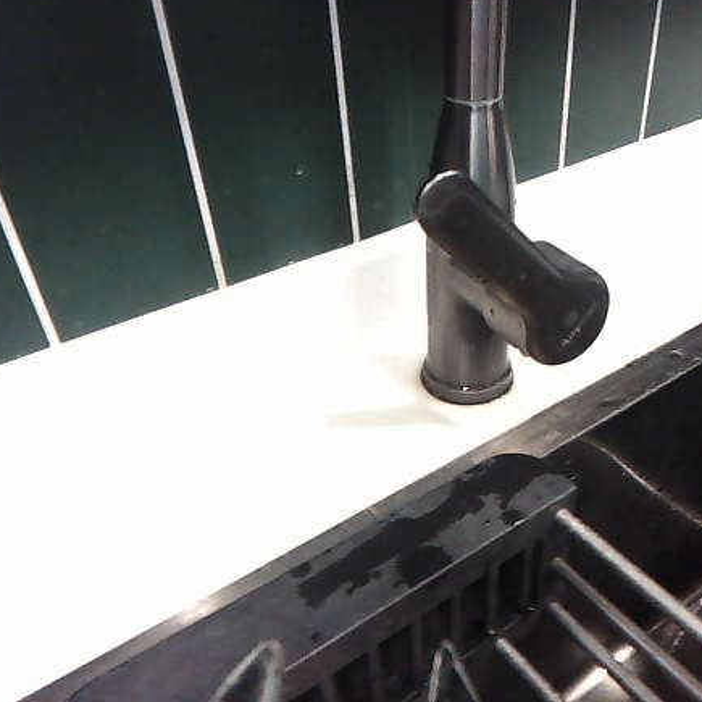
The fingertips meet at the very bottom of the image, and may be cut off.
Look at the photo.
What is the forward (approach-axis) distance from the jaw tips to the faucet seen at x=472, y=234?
It's 169 millimetres.
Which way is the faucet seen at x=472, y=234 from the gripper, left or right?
That's right.
